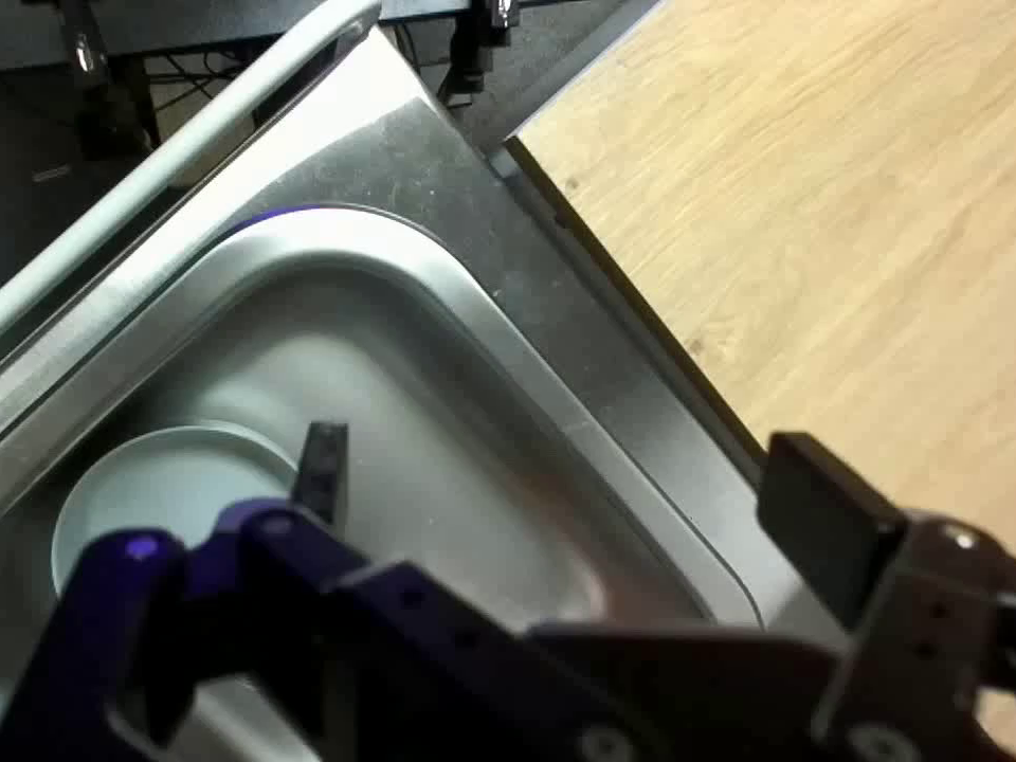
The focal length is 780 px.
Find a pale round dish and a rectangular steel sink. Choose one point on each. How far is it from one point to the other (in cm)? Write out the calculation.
Pale round dish: at (165, 488), depth ≈ 55.9 cm
Rectangular steel sink: at (430, 477), depth ≈ 60.1 cm
Difference in the image plane ≈ 19.2 cm
Depth difference = 60.1 - 55.9 = 4.2 cm
Distance = sqrt(difference in the image plane^2 + depth difference^2) = sqrt(19.2^2 + 4.2^2) = 19.7 cm
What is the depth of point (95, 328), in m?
0.442
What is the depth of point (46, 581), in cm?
53.0
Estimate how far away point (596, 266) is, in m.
0.508
